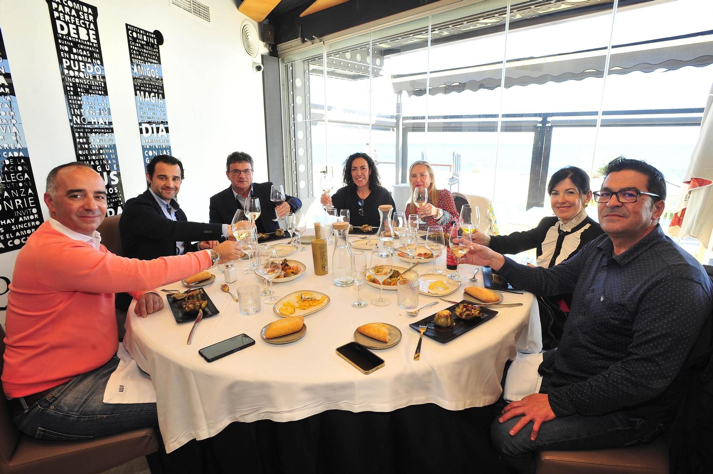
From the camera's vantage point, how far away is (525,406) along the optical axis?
126cm

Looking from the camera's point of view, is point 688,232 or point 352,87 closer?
point 688,232

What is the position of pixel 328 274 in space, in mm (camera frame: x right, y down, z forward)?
(-151, 204, 1914)

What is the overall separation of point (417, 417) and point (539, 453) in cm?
41

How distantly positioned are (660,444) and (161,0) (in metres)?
5.35

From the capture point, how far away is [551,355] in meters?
1.53

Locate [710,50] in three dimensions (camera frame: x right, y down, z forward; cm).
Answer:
(307, -162, 304)

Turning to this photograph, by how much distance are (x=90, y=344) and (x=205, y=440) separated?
24.9 inches

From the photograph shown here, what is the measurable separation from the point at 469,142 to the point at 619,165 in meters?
3.42

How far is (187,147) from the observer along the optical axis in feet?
14.2

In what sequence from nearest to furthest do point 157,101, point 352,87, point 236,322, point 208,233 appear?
point 236,322
point 208,233
point 157,101
point 352,87

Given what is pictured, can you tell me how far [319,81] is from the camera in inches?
223

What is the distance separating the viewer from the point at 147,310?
151 centimetres

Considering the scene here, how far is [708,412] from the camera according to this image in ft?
3.21

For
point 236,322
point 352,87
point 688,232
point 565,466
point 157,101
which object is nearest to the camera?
point 565,466

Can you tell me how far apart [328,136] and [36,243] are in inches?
186

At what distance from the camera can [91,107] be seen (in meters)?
3.23

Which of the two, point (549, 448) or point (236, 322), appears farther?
point (236, 322)

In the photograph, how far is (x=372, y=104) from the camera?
5227mm

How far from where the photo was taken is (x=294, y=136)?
599cm

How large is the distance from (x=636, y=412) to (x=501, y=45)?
404cm

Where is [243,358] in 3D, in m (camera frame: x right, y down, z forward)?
(-0.38, 0.40, 1.17)
